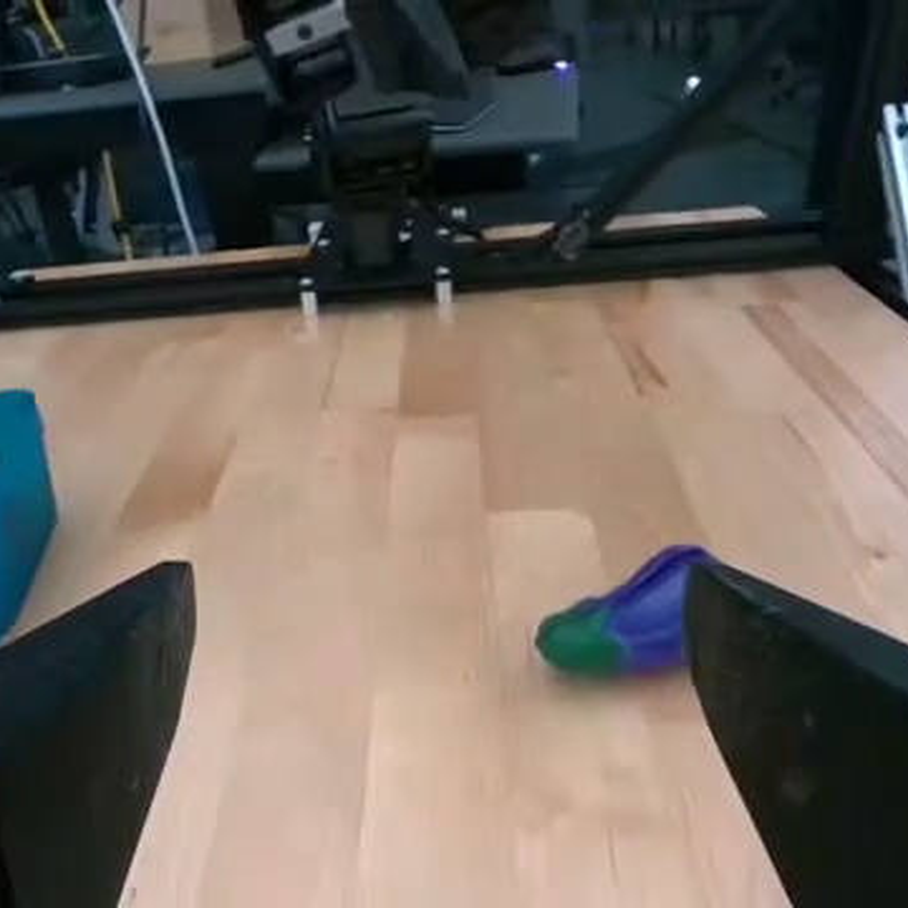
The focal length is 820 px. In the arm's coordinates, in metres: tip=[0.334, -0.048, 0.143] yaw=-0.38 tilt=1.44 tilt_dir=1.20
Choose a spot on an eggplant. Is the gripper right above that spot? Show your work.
Eggplant: at (624, 619)
Going straight down, the gripper lands: below the picture
Error right in the picture: about 0.069 m
Error up in the picture: about 0.135 m
Picture right, in the arm's axes = (cos(yaw), sin(yaw)) = (cos(-0.38), sin(-0.38)) = (0.929, -0.371)
Picture up, in the arm's axes = (-sin(yaw), cos(yaw)) = (0.371, 0.929)
Move = error right * picture right + error up * picture up = 0.069 * (0.929, -0.371) + 0.135 * (0.371, 0.929) = (0.114, 0.100) m
Goal = tip + move = (0.334, -0.048) + (0.114, 0.100) = (0.448, 0.052) m
Distance to move = sqrt(0.114^2 + 0.100^2) = 0.152 m
Lined up (within 0.02 m)? 0.152 >= 0.02, so no
